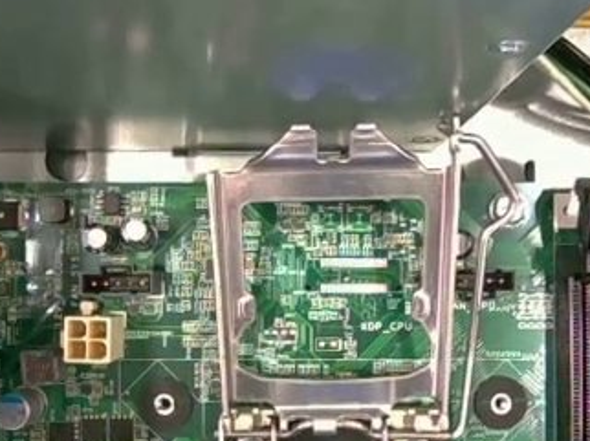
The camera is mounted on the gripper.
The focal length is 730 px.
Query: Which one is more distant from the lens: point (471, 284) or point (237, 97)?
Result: Point (471, 284).
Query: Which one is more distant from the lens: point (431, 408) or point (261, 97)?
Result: Point (431, 408).
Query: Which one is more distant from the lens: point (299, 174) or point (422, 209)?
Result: Point (422, 209).
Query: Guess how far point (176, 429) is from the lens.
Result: 6.3 inches.
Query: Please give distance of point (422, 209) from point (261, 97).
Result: 2.2 inches.
